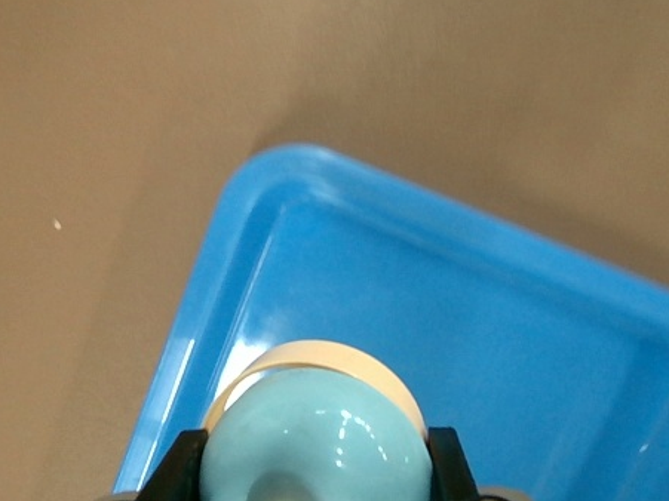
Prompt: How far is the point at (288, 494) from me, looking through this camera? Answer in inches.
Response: 4.7in

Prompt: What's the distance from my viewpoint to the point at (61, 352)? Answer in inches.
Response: 11.3in

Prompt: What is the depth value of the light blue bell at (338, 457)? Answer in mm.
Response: 122mm

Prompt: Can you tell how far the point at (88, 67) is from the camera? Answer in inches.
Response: 10.3in

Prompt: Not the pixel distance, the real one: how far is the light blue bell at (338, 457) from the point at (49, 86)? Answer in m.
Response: 0.225m

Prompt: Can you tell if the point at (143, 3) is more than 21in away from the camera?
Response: no

